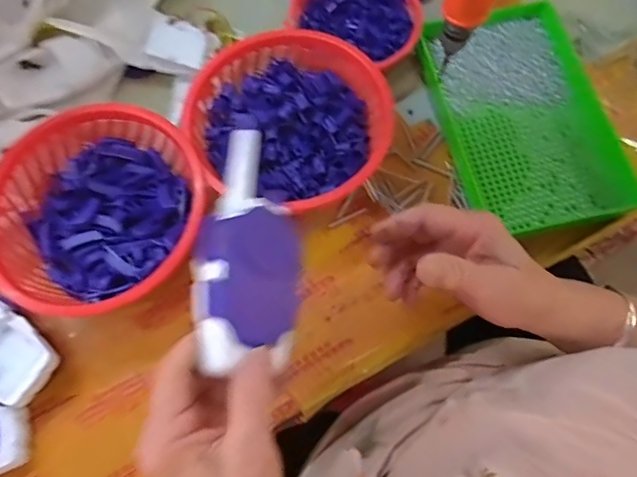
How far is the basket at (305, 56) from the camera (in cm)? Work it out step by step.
Edge pixels: (181, 121), (394, 121)
Physical size ≈ 20.2 cm
Apparent size = 394 - 181 = 213 px
Focal length ≈ 470 px
Depth = focal length · physical size / apparent size = 470 · 20.2 / 213 = 44.6 cm
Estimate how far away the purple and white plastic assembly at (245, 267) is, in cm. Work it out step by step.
Edge pixels: (234, 129), (232, 370)
Physical size ≈ 15.2 cm
Apparent size = √((234 - 232)² + (370 - 129)²) = 241 px
Depth = focal length · physical size / apparent size = 470 · 15.2 / 241 = 29.6 cm
